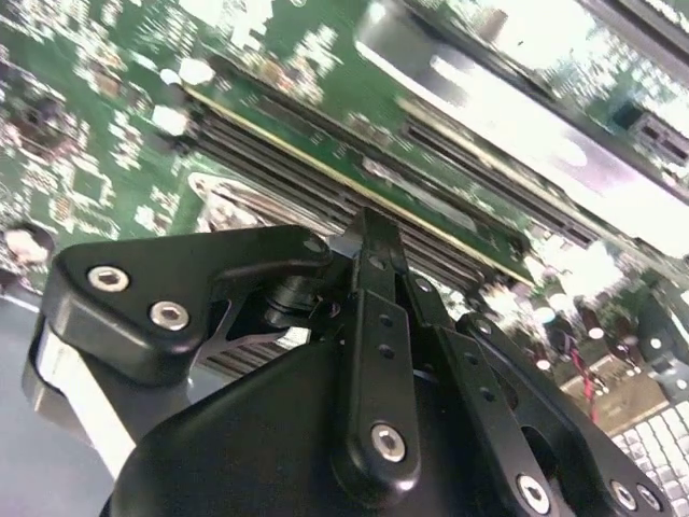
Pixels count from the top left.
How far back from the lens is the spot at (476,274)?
~189 mm
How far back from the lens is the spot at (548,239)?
~179 mm
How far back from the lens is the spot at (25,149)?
~169 mm
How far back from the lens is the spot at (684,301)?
~171 mm
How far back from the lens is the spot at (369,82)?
~152 mm
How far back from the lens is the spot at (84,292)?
~69 mm
